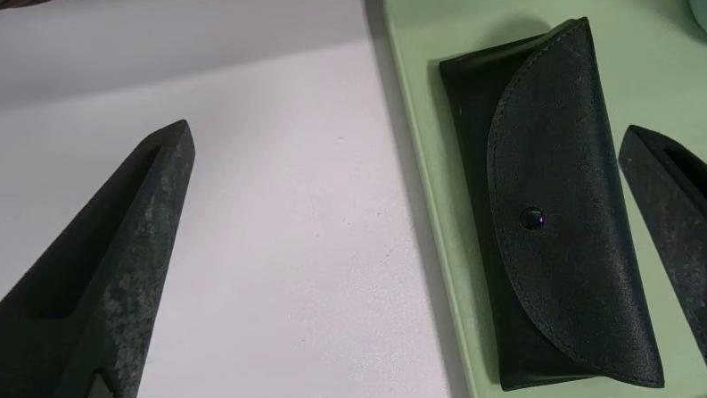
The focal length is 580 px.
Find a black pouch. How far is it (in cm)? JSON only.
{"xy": [522, 85], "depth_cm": 26.4}
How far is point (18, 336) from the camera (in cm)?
7.1
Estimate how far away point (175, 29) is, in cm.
28.1
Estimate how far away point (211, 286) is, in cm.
27.1
